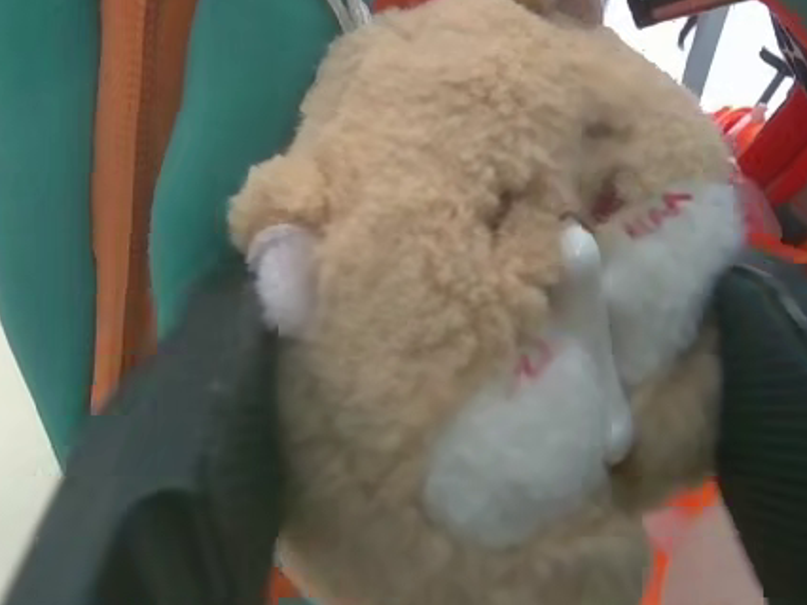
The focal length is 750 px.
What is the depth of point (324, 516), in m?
0.074
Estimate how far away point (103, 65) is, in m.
0.088
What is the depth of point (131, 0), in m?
0.084
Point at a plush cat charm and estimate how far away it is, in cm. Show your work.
Pixel: (504, 300)
Edge pixels: (283, 339), (723, 273)
Size in the image = √((723 − 283)² + (339 − 273)²) = 445 px
Real size ≈ 4.6 cm
Distance from the camera = focal length × real size / size in the image = 750 × 4.6 / 445 = 7.8 cm
